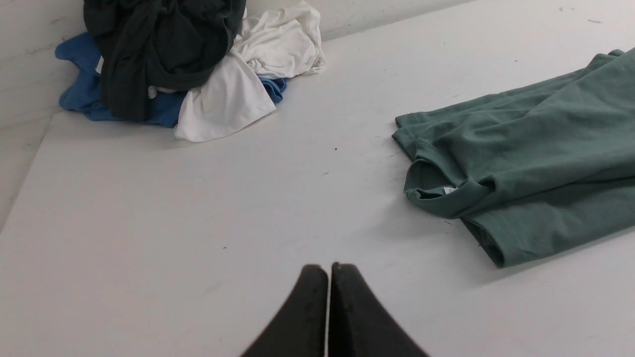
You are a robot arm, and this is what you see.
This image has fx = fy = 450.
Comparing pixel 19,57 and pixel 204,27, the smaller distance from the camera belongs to pixel 204,27.
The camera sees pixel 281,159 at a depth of 55.1 cm.
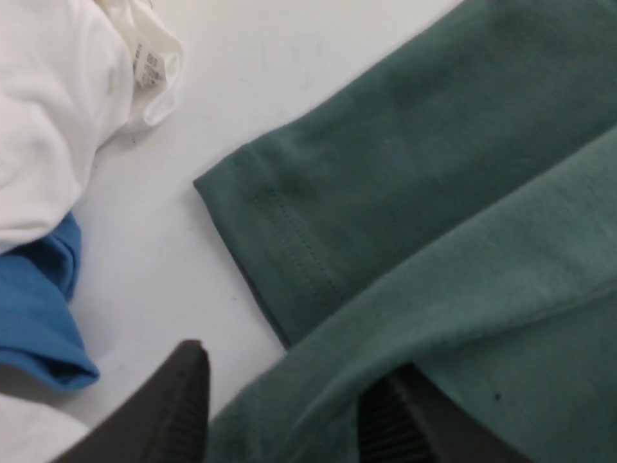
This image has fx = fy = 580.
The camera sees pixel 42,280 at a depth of 19.1 cm.
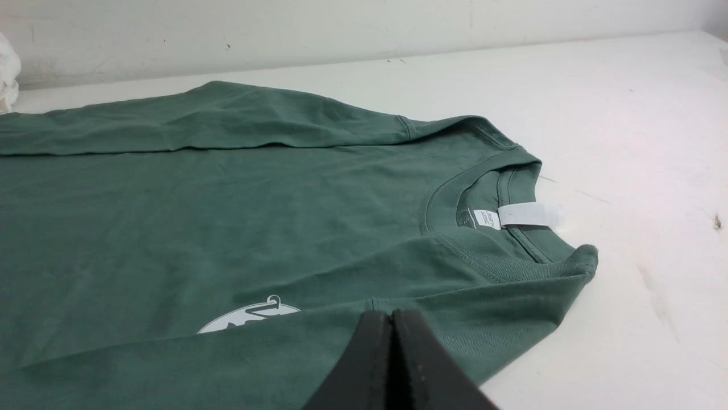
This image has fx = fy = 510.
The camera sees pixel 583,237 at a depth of 37.6 cm.
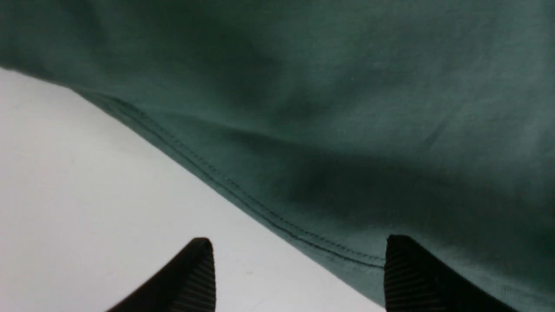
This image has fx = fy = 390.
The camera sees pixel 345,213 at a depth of 15.7 cm.
